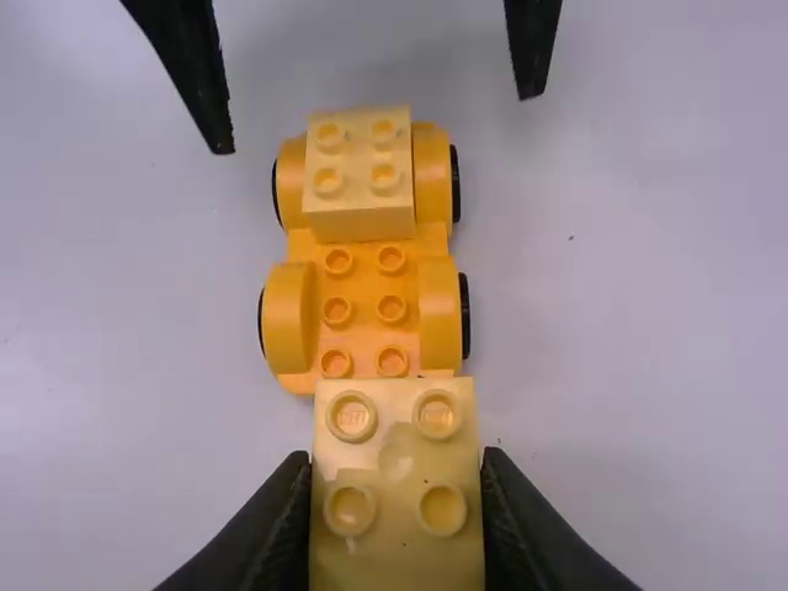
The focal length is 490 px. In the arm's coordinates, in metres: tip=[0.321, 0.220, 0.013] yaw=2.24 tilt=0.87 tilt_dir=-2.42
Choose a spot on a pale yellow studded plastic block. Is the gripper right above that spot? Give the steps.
Pale yellow studded plastic block: pixel (395, 526)
Where the gripper would land: (399, 478)
Error right in the picture ≈ 0.000 m
Error up in the picture ≈ -0.009 m
Picture right, in the arm's axes = (cos(yaw), sin(yaw)) = (cos(2.24), sin(2.24)) = (-0.620, 0.784)
Picture up, in the arm's axes = (-sin(yaw), cos(yaw)) = (-0.784, -0.620)
Move = error right * picture right + error up * picture up = 0.000 * (-0.620, 0.784) + (-0.009) * (-0.784, -0.620) = (0.007, 0.006) m
Goal = tip + move = (0.321, 0.220) + (0.007, 0.006) = (0.328, 0.226) m
Distance to move = sqrt(0.007^2 + 0.006^2) = 0.009 m
Lined up (within 0.02 m)? 0.009 < 0.02, so yes
